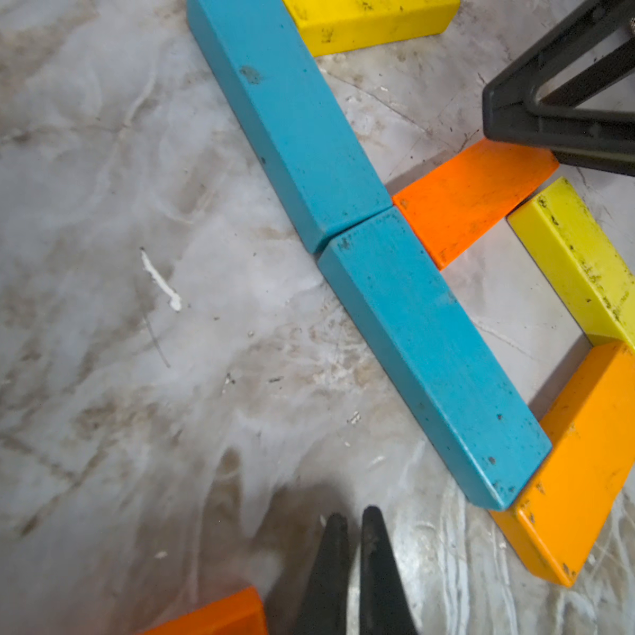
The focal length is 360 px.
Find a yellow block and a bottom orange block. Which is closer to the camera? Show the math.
Yellow block: at (607, 300), depth ≈ 14.2 cm
Bottom orange block: at (233, 616), depth ≈ 7.8 cm
Comparison: 7.8 < 14.2
Answer: bottom orange block
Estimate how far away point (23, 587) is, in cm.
7.3
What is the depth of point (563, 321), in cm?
15.1
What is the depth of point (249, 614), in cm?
7.8
